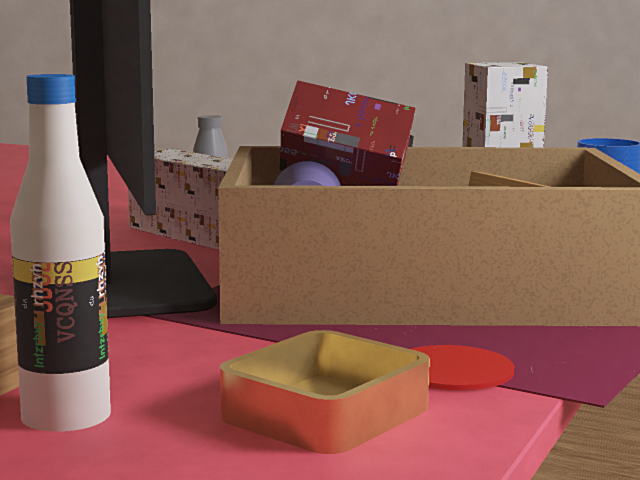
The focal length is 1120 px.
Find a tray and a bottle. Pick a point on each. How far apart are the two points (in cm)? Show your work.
Tray: at (328, 375), depth ≈ 84.3 cm
Bottle: at (59, 271), depth ≈ 72.0 cm
Offset across the image ≈ 19.1 cm
Depth offset = 84.3 - 72.0 = 12.3 cm
Total distance = √(offset across the image² + depth offset²) = √(19.1² + 12.3²) = 22.7 cm
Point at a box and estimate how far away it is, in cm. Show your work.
Location: (346, 134)
Edge pixels: (283, 124), (406, 152)
Span in pixels = √((406 - 283)² + (152 - 124)²) = 126 px
Actual span ≈ 12.4 cm
Depth = focal length · actual span / span in pixels = 1120 · 12.4 / 126 = 110.2 cm
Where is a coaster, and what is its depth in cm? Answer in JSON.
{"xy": [465, 367], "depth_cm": 85.5}
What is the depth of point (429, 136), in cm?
426.9
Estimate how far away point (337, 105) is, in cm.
112.7
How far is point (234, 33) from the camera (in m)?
4.158
